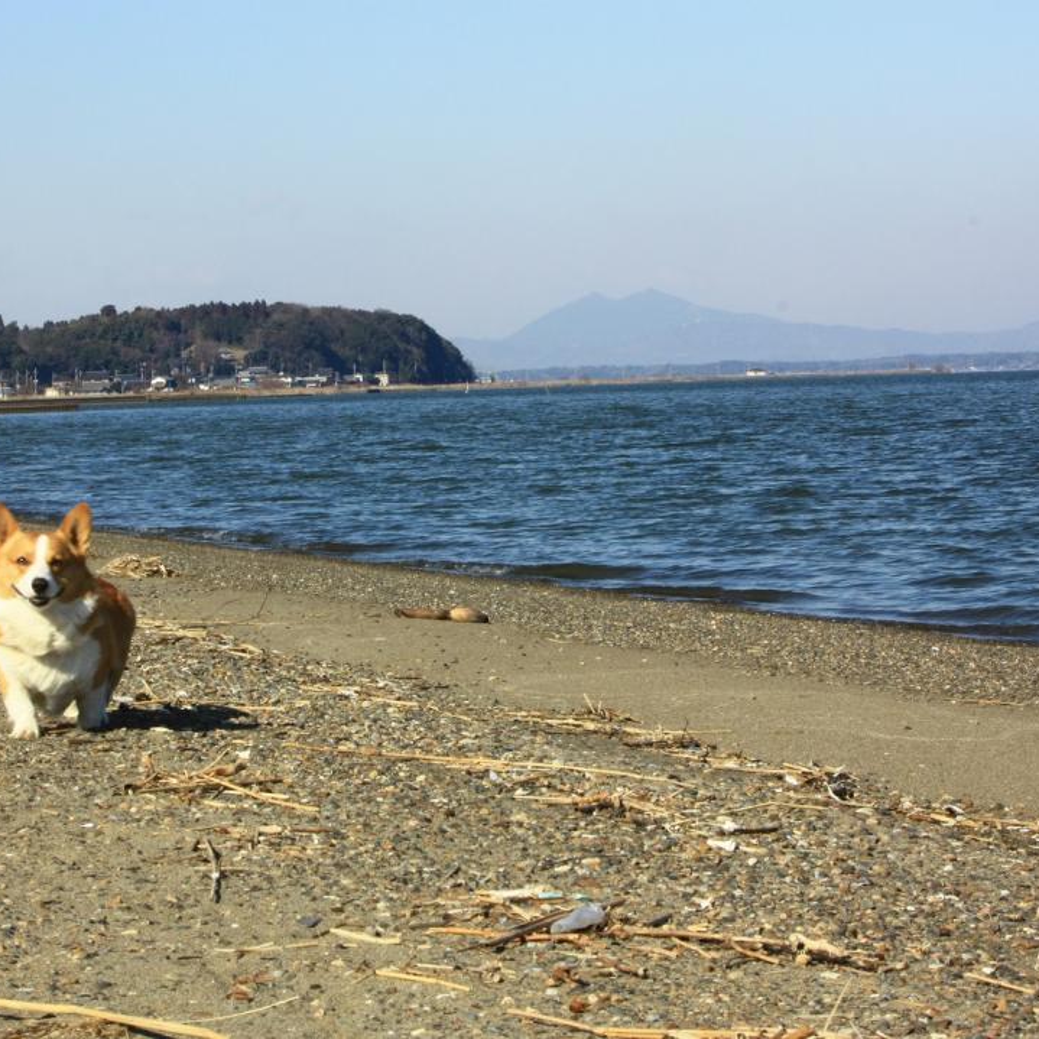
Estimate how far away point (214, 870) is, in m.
5.355
